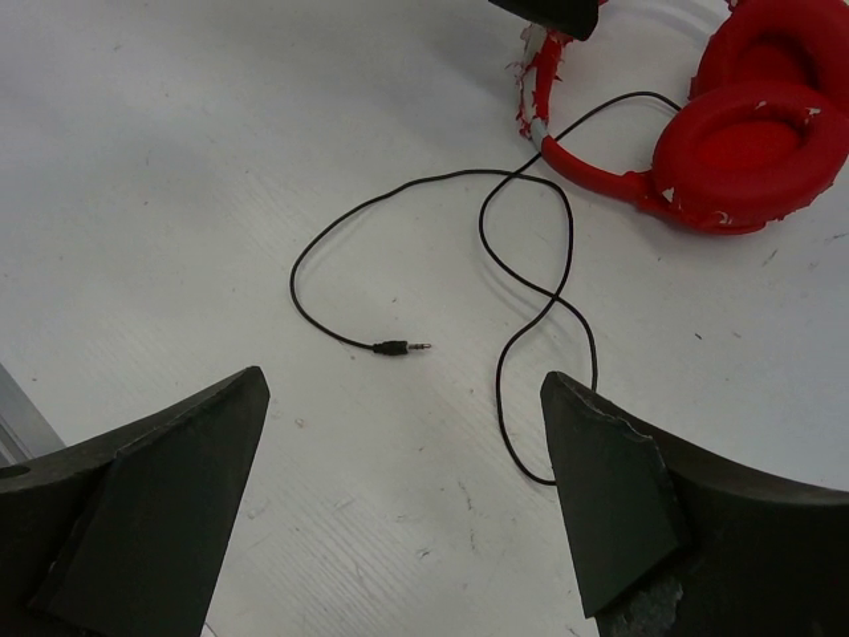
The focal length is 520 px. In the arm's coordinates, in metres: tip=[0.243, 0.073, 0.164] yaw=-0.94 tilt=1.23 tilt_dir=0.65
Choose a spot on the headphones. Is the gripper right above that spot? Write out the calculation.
Headphones: at (747, 155)
Going straight down, the gripper lands at: (427, 445)
Offset right in the image ≈ 0.174 m
Offset up in the image ≈ 0.147 m
Image right, in the arm's axes = (cos(yaw), sin(yaw)) = (cos(-0.94), sin(-0.94)) = (0.590, -0.808)
Image up, in the arm's axes = (-sin(yaw), cos(yaw)) = (0.808, 0.590)
Move = offset right × image right + offset up × image up = 0.174 × (0.590, -0.808) + 0.147 × (0.808, 0.590) = (0.221, -0.054) m
Target = tip + move = (0.243, 0.073) + (0.221, -0.054) = (0.464, 0.019) m
Distance to move = √(0.221² + (-0.054)²) = 0.228 m
Lined up (within 0.02 m)? 0.228 ≥ 0.02, so no
